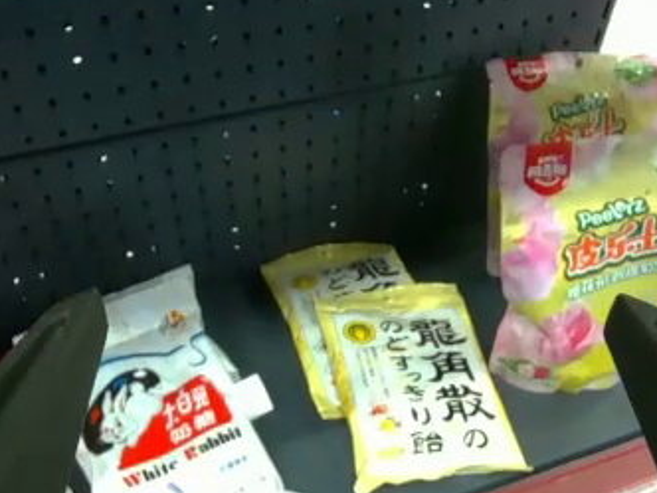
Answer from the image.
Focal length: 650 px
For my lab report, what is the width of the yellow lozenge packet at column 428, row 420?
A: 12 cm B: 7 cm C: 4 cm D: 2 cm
A
